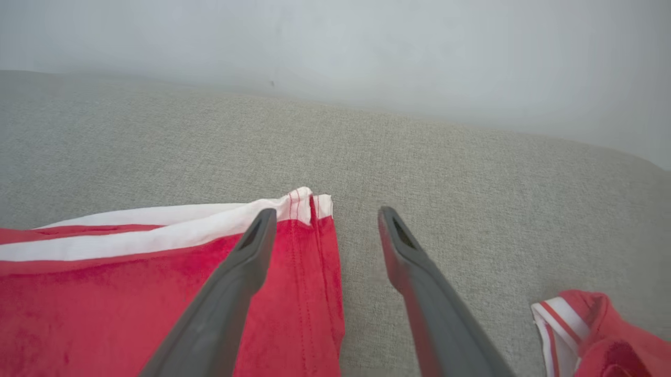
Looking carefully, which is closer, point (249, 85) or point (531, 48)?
point (531, 48)

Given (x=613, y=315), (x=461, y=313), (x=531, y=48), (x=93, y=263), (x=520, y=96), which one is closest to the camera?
(x=461, y=313)

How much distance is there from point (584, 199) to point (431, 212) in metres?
0.148

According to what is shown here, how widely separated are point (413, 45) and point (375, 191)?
25.4 cm

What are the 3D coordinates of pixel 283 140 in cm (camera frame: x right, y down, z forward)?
(-5.2, -6.7, 25.3)

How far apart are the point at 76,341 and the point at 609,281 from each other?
1.226 ft

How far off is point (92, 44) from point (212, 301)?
624 millimetres

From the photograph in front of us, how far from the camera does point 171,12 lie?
1.192 ft

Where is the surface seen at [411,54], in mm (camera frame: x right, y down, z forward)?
(106, -216, 356)

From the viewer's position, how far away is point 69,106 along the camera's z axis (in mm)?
284

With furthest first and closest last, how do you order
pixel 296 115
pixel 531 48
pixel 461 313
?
pixel 531 48 → pixel 296 115 → pixel 461 313

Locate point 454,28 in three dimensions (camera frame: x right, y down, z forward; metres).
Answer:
(0.150, -0.229, 0.318)

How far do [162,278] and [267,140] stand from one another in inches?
5.87

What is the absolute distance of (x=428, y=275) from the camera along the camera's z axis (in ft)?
0.248

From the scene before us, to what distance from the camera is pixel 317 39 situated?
0.363m

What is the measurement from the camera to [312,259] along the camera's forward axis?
0.186 meters

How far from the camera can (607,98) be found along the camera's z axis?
34.9cm

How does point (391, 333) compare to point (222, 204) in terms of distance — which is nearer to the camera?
point (391, 333)

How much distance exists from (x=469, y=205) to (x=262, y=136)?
202 millimetres

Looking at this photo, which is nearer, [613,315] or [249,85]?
[613,315]

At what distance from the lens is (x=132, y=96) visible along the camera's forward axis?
0.959ft

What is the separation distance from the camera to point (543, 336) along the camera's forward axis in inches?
6.29

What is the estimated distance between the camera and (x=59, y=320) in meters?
0.158
